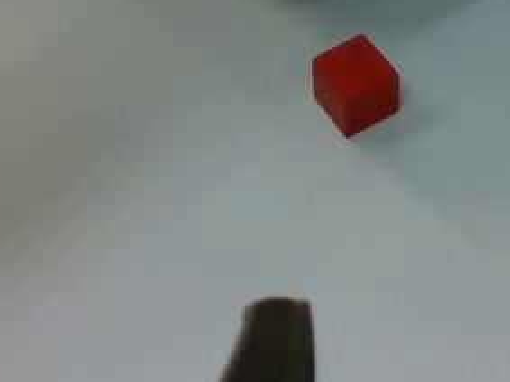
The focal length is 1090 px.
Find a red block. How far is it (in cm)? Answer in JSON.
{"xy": [354, 78], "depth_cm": 48.7}
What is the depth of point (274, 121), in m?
0.51
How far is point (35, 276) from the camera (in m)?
0.47
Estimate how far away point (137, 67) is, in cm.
54.0
